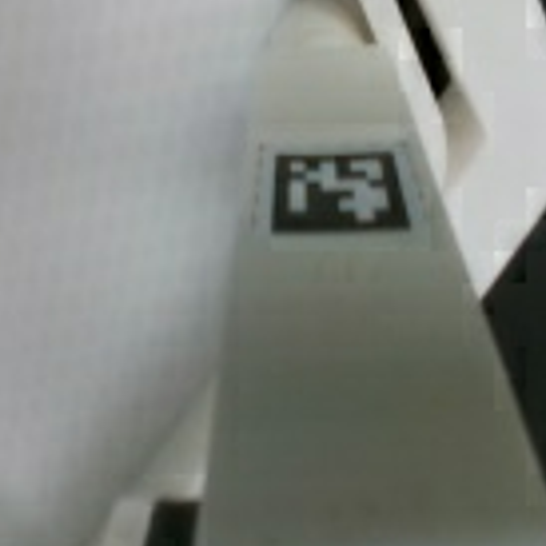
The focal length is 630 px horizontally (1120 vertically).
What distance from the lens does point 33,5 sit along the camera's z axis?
0.543 ft

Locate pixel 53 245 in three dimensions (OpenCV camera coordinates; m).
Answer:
(-0.061, -0.005, 0.181)

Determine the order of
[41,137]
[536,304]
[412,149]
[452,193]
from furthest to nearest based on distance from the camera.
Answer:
[536,304], [41,137], [452,193], [412,149]

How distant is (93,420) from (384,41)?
0.359ft

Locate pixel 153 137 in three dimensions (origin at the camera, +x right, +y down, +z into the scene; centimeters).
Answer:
(-3.3, -2.1, 17.5)

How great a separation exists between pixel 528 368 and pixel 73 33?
148 mm

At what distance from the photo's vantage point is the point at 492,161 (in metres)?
0.152

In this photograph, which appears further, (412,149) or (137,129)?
(137,129)

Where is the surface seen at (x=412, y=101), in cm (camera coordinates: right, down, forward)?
(3.3, -2.3, 14.7)

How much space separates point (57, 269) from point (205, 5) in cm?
6.0

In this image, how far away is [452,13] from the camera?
14.3 centimetres

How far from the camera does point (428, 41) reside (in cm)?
16.6

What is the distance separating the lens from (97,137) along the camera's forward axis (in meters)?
0.174

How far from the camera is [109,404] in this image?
7.63 inches

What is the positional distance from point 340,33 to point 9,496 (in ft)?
0.425

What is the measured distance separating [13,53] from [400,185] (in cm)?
11.4

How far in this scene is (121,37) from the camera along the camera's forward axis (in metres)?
0.168

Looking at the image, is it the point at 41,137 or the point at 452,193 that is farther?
the point at 41,137

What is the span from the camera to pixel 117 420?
195mm

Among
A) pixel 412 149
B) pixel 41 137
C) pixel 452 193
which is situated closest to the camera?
pixel 412 149

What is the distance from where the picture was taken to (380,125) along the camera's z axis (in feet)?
0.374

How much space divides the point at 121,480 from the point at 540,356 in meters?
0.134

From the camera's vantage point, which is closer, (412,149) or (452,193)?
(412,149)
